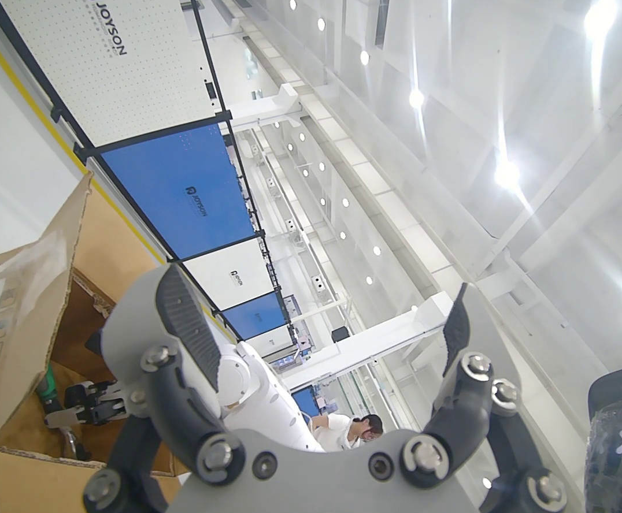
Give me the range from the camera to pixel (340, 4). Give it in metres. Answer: 6.011 m
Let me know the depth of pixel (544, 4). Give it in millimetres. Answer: 2943 mm
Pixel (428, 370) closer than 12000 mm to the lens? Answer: Yes
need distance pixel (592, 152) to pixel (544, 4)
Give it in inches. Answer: 74.8 in
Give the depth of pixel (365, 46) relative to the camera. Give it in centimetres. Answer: 598.2 cm
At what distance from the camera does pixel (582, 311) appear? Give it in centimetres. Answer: 354.5 cm
